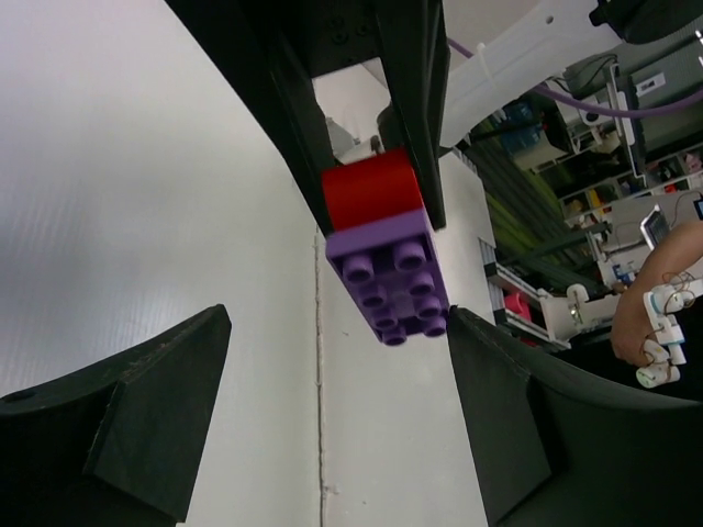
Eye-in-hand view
* **range to the purple brick at (385, 260):** 5in
